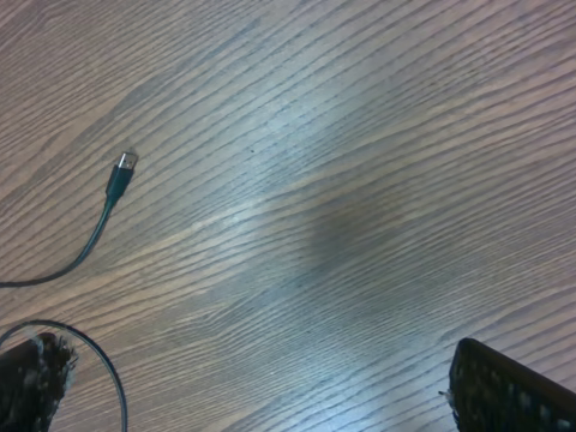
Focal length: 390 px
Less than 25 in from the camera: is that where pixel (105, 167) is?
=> Yes.
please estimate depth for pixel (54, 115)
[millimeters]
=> 312 mm.
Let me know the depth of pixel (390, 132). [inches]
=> 11.8 in.
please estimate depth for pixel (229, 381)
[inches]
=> 13.1 in.
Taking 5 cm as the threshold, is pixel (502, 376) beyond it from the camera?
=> Yes.
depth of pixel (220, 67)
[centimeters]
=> 30.0 cm.
